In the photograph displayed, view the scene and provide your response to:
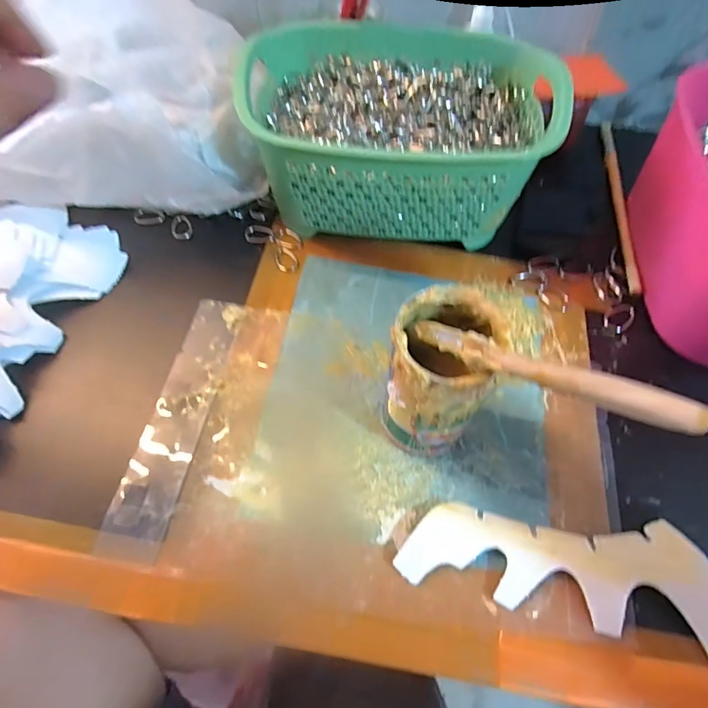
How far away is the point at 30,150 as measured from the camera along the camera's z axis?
0.344 m

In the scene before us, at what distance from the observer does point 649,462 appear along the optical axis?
0.344 metres

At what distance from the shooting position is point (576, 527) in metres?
0.312

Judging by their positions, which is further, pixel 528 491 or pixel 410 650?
pixel 528 491

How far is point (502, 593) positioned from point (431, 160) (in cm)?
31.4

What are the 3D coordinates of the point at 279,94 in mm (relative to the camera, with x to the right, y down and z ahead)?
(-73, -257, 441)

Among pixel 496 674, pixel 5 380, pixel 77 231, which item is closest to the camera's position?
pixel 496 674

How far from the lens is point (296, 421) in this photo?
350 millimetres

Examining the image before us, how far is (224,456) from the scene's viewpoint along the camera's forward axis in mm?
334

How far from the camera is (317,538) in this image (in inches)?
11.89

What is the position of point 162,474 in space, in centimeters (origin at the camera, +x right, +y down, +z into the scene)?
(-13.9, 8.8, 32.5)

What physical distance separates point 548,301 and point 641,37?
0.453 metres

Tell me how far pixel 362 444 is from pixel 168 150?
0.293 metres

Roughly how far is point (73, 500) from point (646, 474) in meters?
0.425

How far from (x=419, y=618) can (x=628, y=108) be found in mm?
762

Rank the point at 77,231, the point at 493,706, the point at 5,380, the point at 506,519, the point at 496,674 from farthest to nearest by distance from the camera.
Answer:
the point at 493,706, the point at 77,231, the point at 5,380, the point at 506,519, the point at 496,674

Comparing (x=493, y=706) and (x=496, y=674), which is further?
(x=493, y=706)

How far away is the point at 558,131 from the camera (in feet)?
1.165

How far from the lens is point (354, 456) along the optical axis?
33.4 centimetres

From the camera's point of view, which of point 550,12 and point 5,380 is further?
point 550,12

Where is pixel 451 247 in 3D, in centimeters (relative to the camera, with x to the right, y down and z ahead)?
(9.9, -10.9, 45.4)

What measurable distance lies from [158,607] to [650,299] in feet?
1.509

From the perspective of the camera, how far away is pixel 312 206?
1.330 feet
